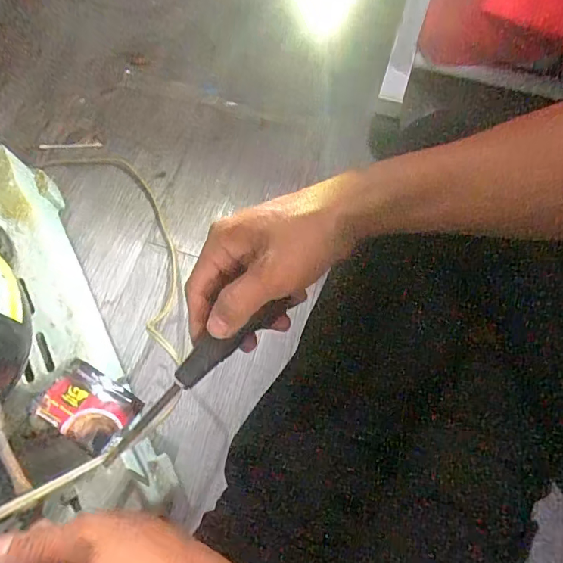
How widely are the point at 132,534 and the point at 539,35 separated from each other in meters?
0.56

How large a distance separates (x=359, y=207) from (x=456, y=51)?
317 millimetres

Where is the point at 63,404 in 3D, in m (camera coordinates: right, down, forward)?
(-0.170, 0.096, 0.378)

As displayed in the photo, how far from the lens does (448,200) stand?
326 millimetres

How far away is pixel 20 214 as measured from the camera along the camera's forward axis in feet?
1.49

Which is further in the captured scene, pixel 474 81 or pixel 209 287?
pixel 474 81

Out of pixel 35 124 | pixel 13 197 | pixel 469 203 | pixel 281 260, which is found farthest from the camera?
pixel 35 124

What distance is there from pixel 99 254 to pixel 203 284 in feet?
0.80

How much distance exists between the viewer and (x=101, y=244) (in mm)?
524

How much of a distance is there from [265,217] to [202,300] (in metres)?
0.07

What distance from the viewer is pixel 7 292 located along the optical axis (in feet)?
1.10

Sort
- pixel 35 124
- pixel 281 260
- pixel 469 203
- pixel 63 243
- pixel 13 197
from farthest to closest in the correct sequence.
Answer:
1. pixel 35 124
2. pixel 63 243
3. pixel 13 197
4. pixel 469 203
5. pixel 281 260

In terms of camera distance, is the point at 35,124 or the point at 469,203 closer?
the point at 469,203

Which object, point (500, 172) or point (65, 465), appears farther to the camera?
point (65, 465)

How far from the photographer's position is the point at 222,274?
12.40 inches

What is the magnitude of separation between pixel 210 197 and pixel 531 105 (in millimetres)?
393

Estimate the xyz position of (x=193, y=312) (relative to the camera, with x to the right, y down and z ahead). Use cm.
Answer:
(-6.1, 2.1, 33.2)

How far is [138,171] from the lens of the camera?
554mm

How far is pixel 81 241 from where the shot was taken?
52.3 centimetres

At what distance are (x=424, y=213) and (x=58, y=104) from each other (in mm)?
498

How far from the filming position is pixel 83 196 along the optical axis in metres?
0.54

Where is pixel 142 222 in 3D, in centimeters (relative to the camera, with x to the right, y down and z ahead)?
(-15.2, -6.5, 53.0)

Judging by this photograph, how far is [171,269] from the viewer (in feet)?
1.66
